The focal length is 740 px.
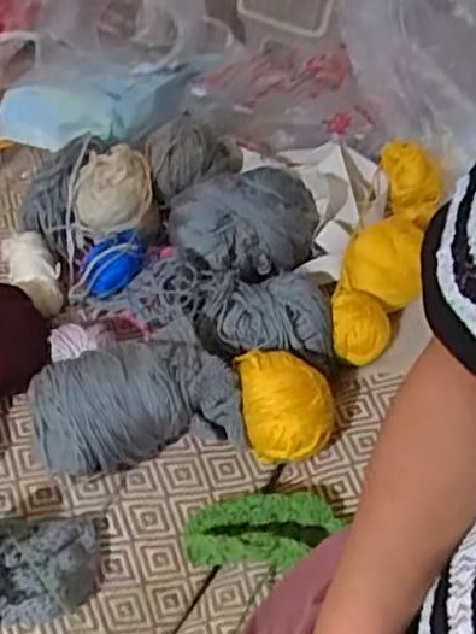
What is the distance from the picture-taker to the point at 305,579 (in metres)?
0.45

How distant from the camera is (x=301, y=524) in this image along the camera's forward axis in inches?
21.37

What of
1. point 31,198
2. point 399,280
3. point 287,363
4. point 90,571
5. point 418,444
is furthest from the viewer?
point 31,198

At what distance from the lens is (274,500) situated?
55.0 cm

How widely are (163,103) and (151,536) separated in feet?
1.62

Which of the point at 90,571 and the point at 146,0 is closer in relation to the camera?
the point at 90,571

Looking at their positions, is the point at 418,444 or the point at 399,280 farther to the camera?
the point at 399,280

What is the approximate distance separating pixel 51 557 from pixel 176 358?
174mm

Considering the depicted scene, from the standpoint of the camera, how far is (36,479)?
0.56 m

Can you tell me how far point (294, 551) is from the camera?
50.1 cm

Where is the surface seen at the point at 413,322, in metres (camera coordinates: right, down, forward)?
(0.151, 0.006, 0.652)

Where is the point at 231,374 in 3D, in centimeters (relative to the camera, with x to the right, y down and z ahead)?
(-0.5, 4.5, 57.6)

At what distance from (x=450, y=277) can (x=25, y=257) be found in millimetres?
440

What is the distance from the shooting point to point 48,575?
0.50 metres

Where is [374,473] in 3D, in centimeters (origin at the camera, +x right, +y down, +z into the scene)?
(7.5, 8.6, 40.5)

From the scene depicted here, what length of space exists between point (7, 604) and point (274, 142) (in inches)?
21.80

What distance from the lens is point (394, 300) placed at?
0.66 metres

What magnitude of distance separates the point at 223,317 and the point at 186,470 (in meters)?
0.13

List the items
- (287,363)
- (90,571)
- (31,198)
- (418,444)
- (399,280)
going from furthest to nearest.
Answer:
1. (31,198)
2. (399,280)
3. (287,363)
4. (90,571)
5. (418,444)

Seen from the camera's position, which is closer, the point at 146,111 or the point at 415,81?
the point at 415,81

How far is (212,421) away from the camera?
0.58 metres

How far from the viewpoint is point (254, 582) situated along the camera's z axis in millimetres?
525

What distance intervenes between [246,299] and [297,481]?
0.16 meters
